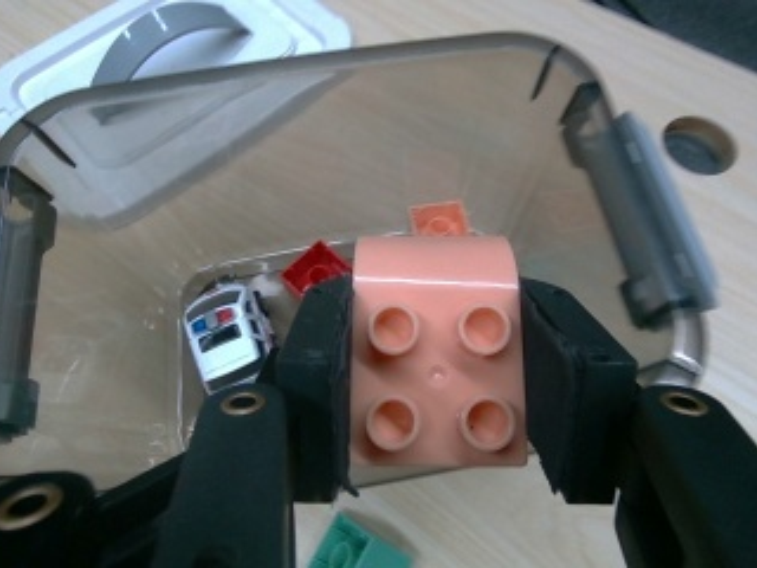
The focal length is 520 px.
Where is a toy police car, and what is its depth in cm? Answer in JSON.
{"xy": [228, 325], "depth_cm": 25.4}
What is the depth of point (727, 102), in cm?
36.1
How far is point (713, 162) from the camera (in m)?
0.351
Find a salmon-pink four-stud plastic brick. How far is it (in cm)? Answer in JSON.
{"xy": [436, 339], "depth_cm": 9.7}
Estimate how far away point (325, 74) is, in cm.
20.7
